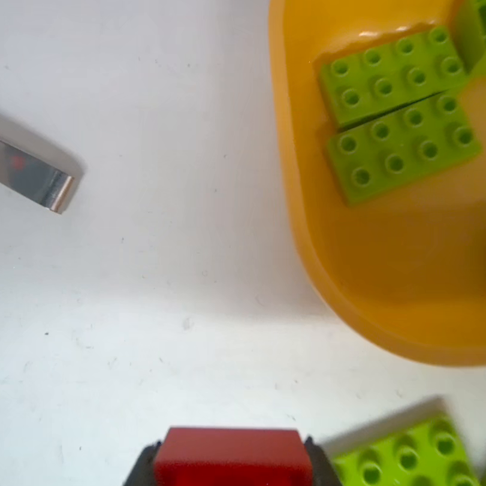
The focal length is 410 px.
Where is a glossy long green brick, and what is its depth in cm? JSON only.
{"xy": [420, 139], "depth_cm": 18.9}
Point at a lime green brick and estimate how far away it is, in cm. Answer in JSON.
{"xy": [408, 479], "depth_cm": 16.8}
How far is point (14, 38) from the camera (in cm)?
24.1
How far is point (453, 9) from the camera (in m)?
0.20
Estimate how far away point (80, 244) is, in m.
0.21
